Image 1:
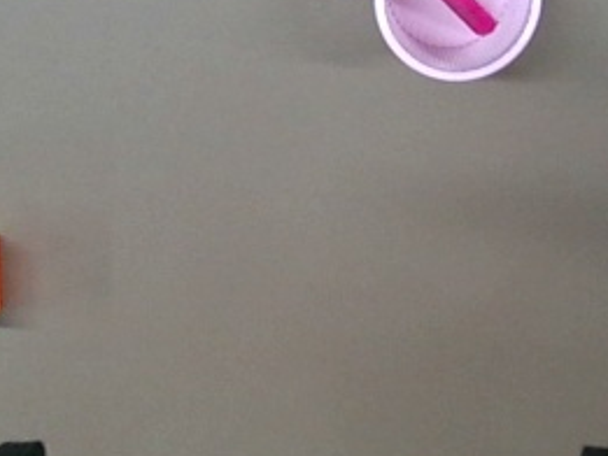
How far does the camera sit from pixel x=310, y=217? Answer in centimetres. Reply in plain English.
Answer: I'd say 62.0 cm.
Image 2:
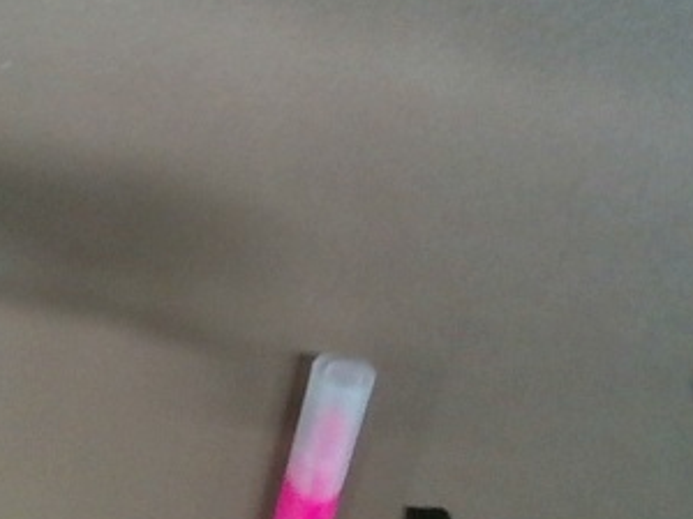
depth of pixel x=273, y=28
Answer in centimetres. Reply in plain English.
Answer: Roughly 18.0 cm.
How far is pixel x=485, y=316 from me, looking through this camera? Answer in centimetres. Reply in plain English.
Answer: It's 21.8 cm away.
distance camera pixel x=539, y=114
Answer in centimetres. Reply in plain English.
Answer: The depth is 19.4 cm.
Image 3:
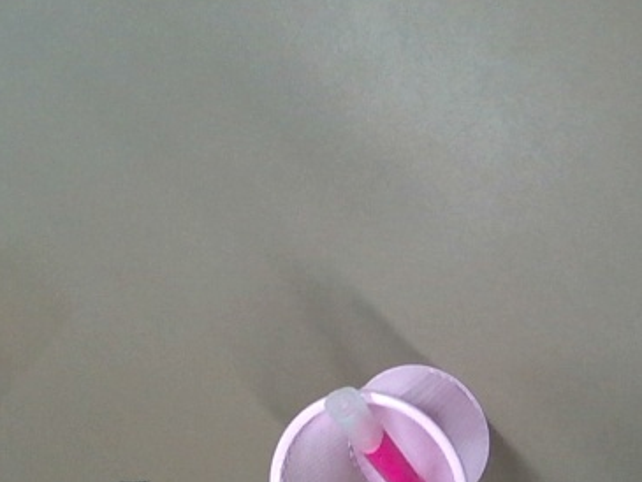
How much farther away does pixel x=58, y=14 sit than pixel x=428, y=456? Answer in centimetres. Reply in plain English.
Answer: I'd say 10.8 cm.
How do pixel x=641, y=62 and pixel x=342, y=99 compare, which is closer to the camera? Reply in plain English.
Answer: That's pixel x=641, y=62.
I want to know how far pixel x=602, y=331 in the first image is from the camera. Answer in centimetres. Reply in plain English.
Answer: I'd say 62.6 cm.
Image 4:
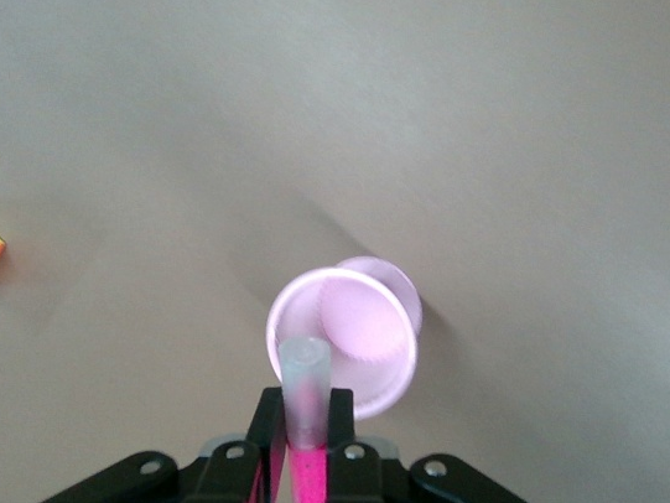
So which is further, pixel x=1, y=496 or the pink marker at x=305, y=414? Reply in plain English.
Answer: Pixel x=1, y=496 is the more distant one.
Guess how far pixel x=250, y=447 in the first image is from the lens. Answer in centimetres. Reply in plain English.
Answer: 68.3 cm or so.
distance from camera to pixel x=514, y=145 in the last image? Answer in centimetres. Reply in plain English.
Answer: I'd estimate 32.6 cm.
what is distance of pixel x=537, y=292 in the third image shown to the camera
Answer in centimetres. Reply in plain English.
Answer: It's about 34.4 cm away.
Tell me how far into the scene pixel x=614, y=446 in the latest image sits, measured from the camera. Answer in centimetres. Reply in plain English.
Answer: Pixel x=614, y=446 in the latest image sits about 32.8 cm away.
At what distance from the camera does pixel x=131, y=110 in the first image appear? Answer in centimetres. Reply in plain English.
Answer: Roughly 60.9 cm.
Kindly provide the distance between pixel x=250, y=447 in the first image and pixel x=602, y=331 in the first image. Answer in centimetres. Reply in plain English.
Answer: I get 26.9 cm.
